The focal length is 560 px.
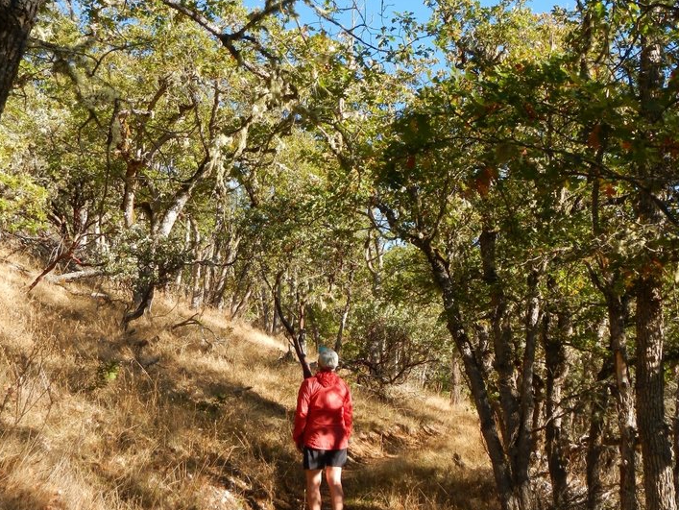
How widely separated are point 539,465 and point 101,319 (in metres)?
8.52

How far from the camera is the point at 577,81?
3613 mm

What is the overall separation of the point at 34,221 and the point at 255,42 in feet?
42.3

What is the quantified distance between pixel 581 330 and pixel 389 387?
786cm

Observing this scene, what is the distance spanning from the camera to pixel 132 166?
12.6m

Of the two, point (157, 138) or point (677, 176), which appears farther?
point (157, 138)

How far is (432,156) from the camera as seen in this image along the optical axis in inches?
191

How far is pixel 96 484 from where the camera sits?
4.79m

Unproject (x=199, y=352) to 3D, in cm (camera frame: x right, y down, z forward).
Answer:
(-296, 207, 1169)

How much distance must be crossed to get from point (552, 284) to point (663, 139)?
502 centimetres

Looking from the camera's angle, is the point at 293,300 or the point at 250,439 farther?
the point at 293,300

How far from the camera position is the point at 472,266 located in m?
8.00

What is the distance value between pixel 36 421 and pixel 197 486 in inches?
67.3

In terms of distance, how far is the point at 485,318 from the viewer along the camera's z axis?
7623mm

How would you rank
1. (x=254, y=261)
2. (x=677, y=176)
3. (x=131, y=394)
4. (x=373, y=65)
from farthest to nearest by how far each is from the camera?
(x=254, y=261) → (x=131, y=394) → (x=373, y=65) → (x=677, y=176)

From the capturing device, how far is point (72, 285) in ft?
41.9

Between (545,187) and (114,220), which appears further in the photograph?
(114,220)

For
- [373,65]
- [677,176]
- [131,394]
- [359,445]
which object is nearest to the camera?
[677,176]

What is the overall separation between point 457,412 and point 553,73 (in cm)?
1487

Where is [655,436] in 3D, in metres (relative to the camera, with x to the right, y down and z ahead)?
(3.15, 1.81, 5.62)

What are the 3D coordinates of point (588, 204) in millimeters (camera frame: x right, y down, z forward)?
(3378, -689, 7703)

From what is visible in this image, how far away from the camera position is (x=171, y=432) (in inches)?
259

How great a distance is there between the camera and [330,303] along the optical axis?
13.9 m
